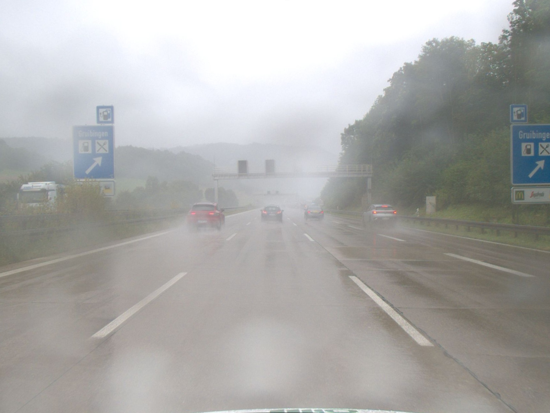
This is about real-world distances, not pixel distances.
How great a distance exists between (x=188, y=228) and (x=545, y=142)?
58.6 ft

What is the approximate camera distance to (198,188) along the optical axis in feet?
91.5

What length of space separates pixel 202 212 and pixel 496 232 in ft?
49.1

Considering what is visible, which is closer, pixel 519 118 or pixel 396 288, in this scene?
pixel 396 288

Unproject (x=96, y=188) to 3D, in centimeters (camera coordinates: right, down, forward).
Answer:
(-864, -84, 2707)

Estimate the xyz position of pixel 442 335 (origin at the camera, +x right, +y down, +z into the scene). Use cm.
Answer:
(204, 149, 674)

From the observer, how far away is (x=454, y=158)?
27574mm

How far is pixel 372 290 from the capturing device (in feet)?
33.3

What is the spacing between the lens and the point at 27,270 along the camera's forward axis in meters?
13.4

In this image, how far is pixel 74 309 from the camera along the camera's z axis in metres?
27.0

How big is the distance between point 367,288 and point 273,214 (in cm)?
3460

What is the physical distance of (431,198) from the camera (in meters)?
50.2

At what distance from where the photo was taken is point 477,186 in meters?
27.5

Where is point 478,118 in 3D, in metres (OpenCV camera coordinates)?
(10.01, -4.14, 27.12)

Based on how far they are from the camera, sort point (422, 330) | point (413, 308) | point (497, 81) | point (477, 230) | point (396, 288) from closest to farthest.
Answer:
1. point (422, 330)
2. point (413, 308)
3. point (396, 288)
4. point (497, 81)
5. point (477, 230)

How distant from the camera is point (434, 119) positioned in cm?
2763

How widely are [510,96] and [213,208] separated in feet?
52.7

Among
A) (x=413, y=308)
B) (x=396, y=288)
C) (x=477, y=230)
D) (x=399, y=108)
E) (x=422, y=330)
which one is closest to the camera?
(x=422, y=330)

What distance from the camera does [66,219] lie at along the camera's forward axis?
26664mm

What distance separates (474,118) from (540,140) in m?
3.26

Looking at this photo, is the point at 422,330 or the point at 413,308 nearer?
the point at 422,330

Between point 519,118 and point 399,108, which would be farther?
point 399,108

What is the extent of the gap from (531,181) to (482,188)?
231 cm
